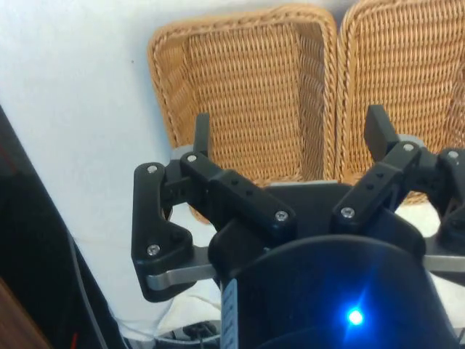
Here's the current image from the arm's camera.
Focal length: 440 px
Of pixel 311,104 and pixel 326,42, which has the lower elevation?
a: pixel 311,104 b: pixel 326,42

a

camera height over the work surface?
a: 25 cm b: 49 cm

b

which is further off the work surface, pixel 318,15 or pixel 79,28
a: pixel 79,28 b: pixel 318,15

b

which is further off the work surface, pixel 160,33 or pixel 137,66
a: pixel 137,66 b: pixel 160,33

b

